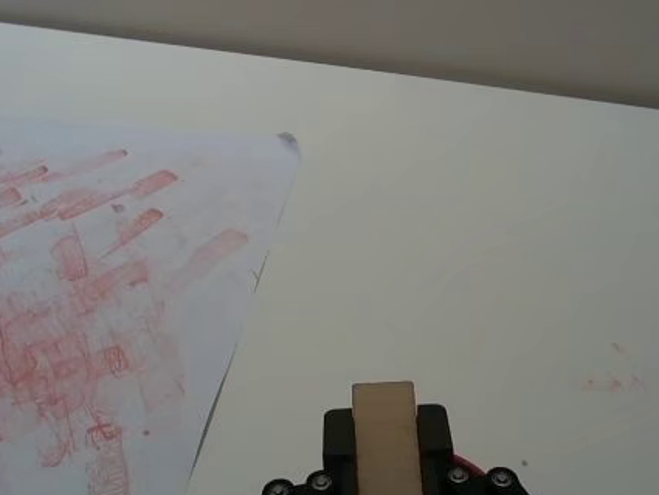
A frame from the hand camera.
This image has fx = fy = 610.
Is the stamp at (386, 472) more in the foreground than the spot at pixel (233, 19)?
yes

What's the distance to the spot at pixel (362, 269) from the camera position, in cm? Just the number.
26.4

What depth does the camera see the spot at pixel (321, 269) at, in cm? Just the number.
26.6

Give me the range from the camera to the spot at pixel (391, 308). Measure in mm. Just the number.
252

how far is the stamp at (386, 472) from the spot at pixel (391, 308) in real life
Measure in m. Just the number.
0.108

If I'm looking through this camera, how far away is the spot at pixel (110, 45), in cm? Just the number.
37.6

